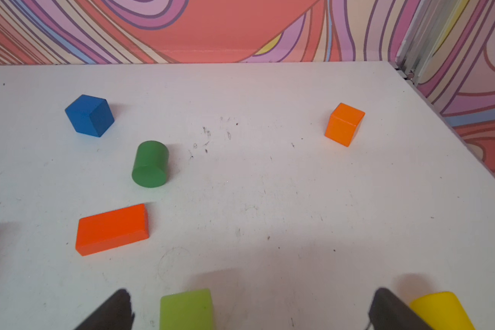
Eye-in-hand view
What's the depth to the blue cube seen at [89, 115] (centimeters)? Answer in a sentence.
The depth of the blue cube seen at [89, 115] is 27.1 cm.
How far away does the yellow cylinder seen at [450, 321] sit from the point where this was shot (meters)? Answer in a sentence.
The distance from the camera to the yellow cylinder seen at [450, 321] is 0.155 m.
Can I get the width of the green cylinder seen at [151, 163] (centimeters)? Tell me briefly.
The green cylinder seen at [151, 163] measures 2.9 cm across.
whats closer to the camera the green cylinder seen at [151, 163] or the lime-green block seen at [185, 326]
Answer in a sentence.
The green cylinder seen at [151, 163] and the lime-green block seen at [185, 326] differ in depth, and the closer of them is the lime-green block.
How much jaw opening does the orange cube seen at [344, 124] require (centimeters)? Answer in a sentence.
The breadth of the orange cube seen at [344, 124] is about 3.2 cm.
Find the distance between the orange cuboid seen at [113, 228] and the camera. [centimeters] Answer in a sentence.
Seen from the camera, the orange cuboid seen at [113, 228] lies at a depth of 20.4 cm.
